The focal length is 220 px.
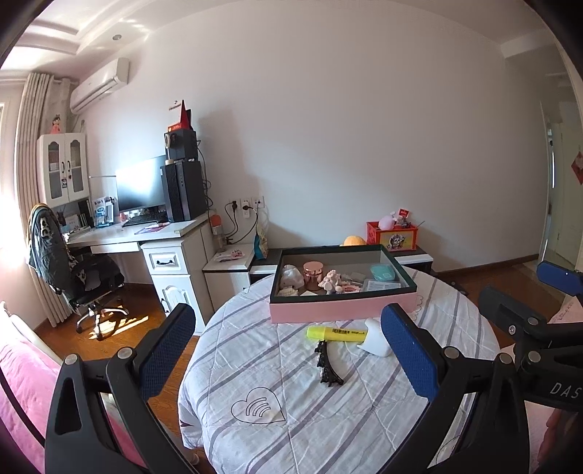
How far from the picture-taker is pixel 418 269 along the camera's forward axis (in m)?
1.281

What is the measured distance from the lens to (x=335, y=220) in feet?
5.207

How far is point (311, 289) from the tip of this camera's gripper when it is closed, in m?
0.378

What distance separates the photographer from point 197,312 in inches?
49.47

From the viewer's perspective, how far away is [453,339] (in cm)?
27.9

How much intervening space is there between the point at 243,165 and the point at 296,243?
0.686 metres

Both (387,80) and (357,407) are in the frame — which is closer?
(357,407)

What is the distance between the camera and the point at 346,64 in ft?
4.049

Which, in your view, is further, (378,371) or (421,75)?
(421,75)

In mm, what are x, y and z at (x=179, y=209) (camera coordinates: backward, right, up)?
(-1273, -657, 188)

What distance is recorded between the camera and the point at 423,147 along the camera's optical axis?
137.7 centimetres

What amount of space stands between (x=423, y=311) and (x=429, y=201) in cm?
148.4

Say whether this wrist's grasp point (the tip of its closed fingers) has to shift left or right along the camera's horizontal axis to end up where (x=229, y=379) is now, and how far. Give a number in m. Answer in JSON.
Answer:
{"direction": "left", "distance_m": 0.083}

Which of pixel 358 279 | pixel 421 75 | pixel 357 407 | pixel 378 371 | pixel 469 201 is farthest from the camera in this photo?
pixel 469 201

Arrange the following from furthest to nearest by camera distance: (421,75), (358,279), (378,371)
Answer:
(421,75), (358,279), (378,371)

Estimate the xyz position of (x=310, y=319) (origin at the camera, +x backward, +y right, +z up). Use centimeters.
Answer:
(-40.0, 4.5, -14.9)

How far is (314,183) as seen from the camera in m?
1.520

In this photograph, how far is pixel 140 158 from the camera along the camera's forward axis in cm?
151.1

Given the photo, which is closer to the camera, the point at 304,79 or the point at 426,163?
the point at 304,79

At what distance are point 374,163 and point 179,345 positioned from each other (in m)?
1.636

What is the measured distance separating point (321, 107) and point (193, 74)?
1.047 metres

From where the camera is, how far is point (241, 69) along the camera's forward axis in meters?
1.285

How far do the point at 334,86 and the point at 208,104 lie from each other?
93.0cm

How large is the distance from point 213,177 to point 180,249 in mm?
660

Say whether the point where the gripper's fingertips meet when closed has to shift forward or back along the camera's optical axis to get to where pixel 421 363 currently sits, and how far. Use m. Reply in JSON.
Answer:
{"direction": "back", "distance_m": 0.064}

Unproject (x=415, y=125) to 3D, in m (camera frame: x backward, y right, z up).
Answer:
(-1.333, 0.986, 0.869)

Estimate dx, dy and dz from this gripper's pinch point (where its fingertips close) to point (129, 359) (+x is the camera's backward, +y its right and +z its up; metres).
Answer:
(0.070, -0.059, -0.010)
